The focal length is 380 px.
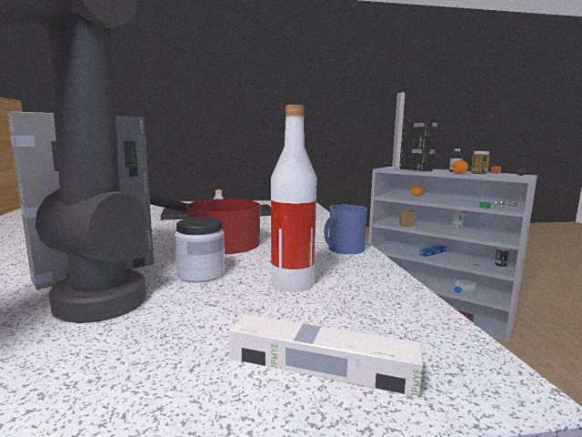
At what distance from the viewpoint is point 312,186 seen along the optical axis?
60.2cm

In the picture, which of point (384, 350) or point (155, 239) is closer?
point (384, 350)

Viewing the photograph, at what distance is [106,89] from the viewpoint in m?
0.504

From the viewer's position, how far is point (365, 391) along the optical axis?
0.384 metres

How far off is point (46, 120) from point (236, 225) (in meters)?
0.385

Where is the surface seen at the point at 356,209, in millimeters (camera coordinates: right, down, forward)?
(154, -20, 880)

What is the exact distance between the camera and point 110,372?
0.410 meters

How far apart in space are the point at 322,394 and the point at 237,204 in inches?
25.09

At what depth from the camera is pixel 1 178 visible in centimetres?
117.9

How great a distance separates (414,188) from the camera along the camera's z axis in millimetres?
2395

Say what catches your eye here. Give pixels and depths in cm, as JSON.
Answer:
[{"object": "mug", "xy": [346, 229], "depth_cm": 81.9}, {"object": "jar", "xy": [199, 249], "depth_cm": 64.4}, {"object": "bottle", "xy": [293, 210], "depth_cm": 59.7}, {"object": "pot", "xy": [233, 222], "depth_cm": 80.6}]

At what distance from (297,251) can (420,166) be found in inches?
72.75

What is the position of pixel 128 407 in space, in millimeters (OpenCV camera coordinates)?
(-154, 180, 358)

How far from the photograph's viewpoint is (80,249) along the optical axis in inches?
19.93

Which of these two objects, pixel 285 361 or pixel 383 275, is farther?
pixel 383 275

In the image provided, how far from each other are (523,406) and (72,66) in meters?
0.635

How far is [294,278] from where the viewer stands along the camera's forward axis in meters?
0.621

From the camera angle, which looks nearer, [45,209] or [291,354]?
[291,354]
